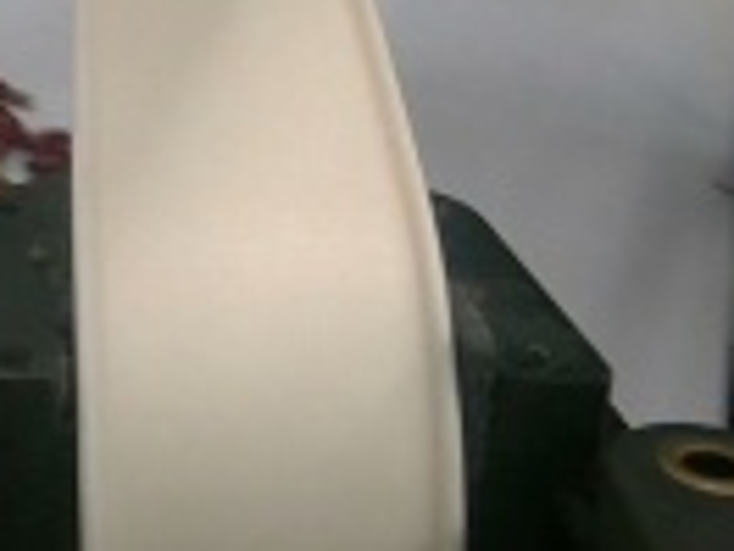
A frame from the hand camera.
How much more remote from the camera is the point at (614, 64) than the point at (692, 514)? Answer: by 14.0 inches
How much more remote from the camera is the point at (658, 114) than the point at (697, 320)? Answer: by 2.9 inches
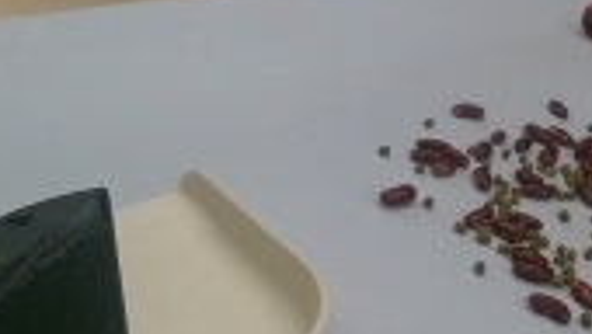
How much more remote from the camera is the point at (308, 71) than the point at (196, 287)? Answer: by 5.9 inches
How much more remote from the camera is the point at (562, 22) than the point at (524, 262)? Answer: by 9.4 inches
